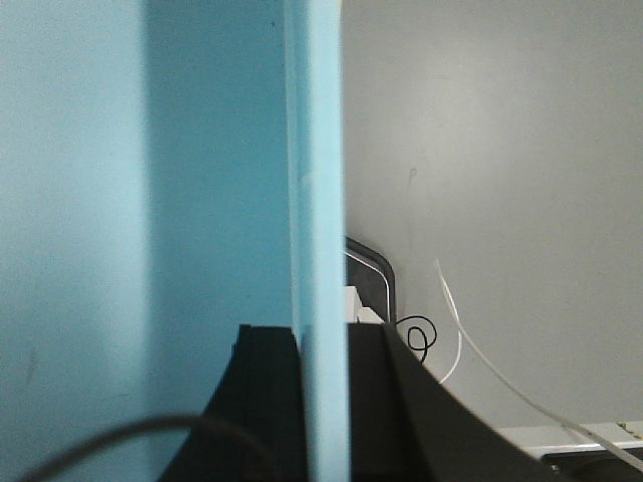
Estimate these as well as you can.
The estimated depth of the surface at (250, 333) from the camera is 11cm.
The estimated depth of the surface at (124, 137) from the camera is 21cm.
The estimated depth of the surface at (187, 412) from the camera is 22cm.
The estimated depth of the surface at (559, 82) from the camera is 108cm.
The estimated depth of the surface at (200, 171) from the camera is 21cm.
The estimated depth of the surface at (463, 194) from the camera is 105cm.
